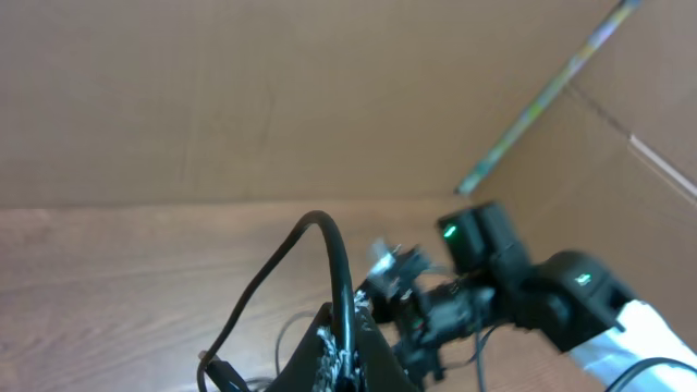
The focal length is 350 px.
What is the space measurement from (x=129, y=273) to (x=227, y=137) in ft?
1.001

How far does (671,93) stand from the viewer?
0.746 meters

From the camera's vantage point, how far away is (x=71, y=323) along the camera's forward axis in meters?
0.549

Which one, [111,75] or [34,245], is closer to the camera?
[111,75]

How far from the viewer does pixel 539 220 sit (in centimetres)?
100.1

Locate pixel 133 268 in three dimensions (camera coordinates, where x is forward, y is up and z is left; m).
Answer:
(0.642, -0.130, 0.395)

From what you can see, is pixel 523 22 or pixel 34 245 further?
pixel 523 22

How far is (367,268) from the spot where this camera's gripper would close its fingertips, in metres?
0.758

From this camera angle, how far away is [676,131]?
2.422ft

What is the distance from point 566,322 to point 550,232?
0.772m

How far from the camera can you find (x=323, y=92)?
0.699 meters

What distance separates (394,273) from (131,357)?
478mm

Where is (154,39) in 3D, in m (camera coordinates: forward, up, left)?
(0.521, 0.234, 0.291)

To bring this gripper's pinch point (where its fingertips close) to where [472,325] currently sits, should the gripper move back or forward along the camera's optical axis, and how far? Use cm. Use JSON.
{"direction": "forward", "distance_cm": 25.4}

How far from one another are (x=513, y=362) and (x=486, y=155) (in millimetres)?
579

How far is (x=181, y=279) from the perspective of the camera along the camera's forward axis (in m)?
0.660

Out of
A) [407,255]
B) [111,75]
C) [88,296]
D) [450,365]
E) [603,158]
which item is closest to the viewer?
[407,255]

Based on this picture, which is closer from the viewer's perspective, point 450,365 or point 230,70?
point 230,70

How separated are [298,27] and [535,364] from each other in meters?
0.894

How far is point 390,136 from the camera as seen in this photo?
86.6 centimetres

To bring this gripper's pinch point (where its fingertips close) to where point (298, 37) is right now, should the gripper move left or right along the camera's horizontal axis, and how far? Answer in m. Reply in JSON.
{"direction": "left", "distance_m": 0.086}

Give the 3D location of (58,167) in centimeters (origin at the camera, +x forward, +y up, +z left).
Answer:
(61.4, 5.2, 51.1)

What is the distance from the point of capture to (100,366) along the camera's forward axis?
0.526m

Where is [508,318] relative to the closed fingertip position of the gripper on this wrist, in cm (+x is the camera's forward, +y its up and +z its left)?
(24.9, -8.5, -15.6)

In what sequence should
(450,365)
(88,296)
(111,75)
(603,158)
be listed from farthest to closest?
(603,158)
(450,365)
(88,296)
(111,75)

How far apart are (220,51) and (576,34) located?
0.800m

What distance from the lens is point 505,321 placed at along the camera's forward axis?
353 millimetres
